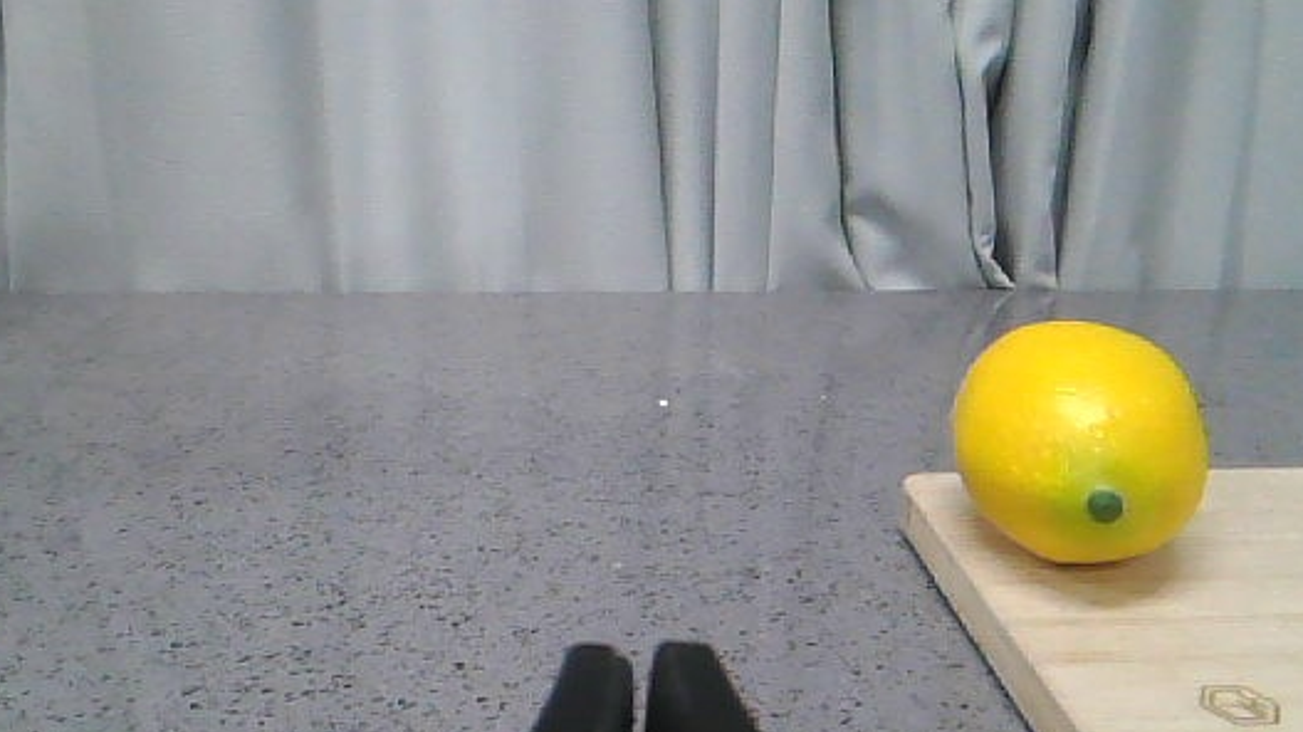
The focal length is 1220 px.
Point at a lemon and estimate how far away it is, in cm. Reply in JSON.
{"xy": [1084, 441], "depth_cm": 30.7}
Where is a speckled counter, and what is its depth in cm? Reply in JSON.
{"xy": [347, 557], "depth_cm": 38.5}
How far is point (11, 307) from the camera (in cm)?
67.5
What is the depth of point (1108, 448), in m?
0.30
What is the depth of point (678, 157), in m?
0.71
